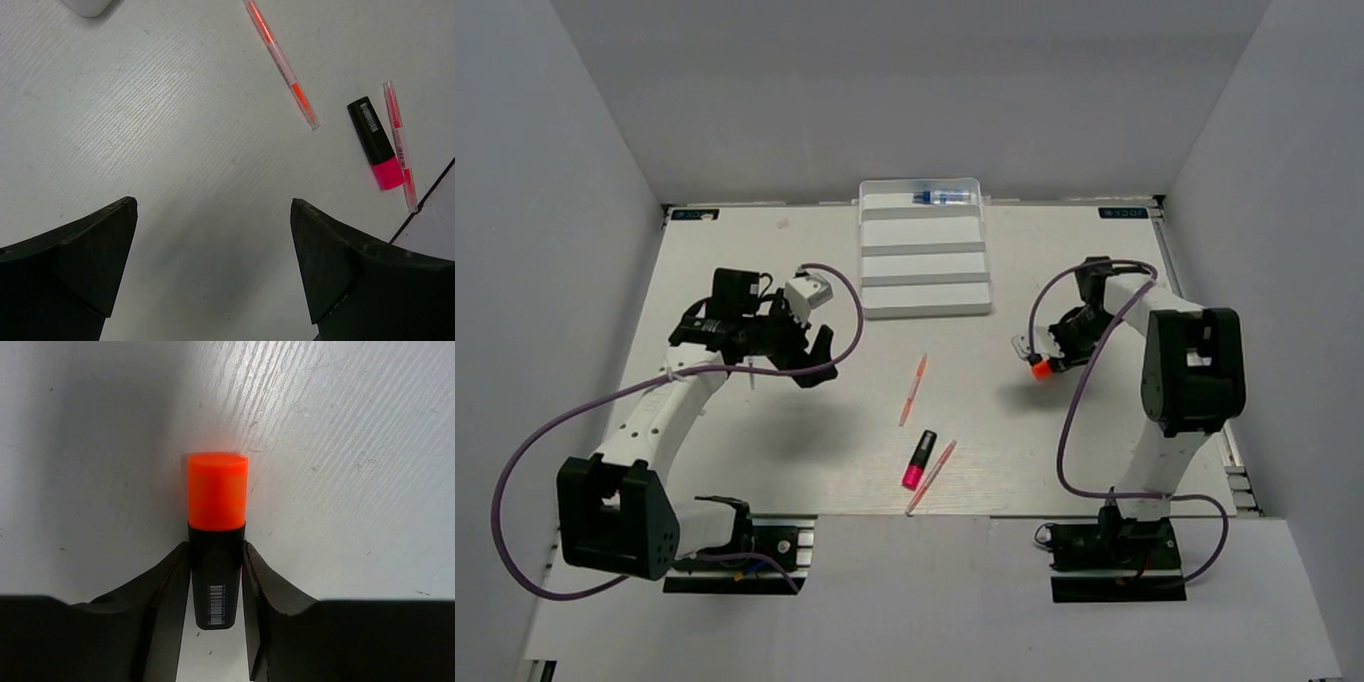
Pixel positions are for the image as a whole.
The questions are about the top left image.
Input: How long do you think the pink-and-black marker near x=375, y=141 is in m?
Output: Estimated 0.11 m.
Input: Find the distance between the pink-and-black marker near x=375, y=141 and the camera. [m]
Output: The pink-and-black marker near x=375, y=141 sits about 0.30 m away.
